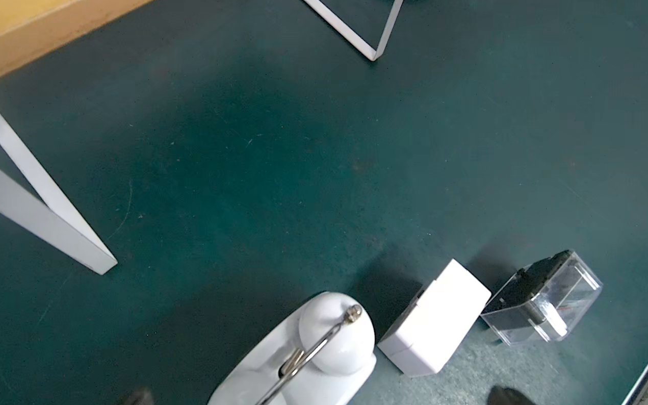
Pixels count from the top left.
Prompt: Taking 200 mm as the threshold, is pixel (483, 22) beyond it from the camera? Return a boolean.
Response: true

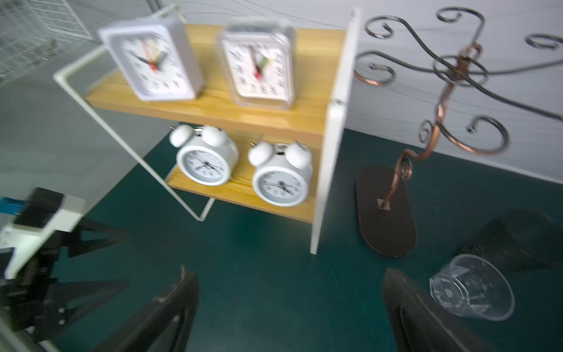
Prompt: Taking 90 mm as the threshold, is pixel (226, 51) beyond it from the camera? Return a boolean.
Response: true

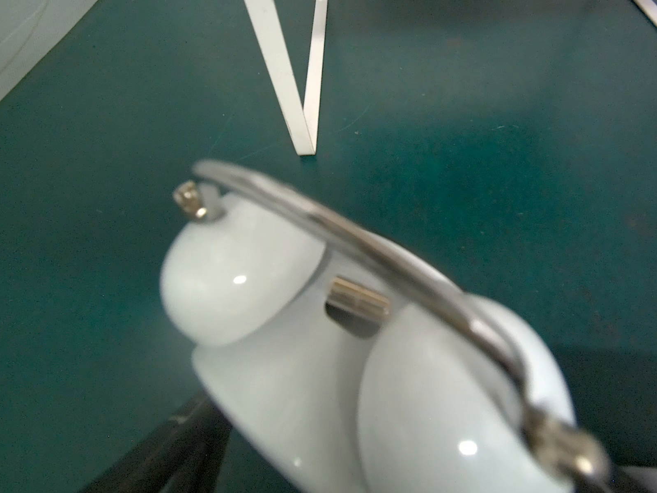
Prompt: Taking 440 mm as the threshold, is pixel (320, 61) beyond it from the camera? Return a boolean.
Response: false

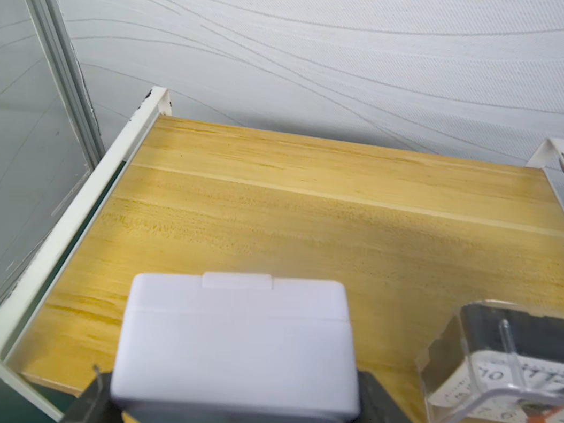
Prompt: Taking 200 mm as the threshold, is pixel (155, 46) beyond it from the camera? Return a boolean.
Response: true

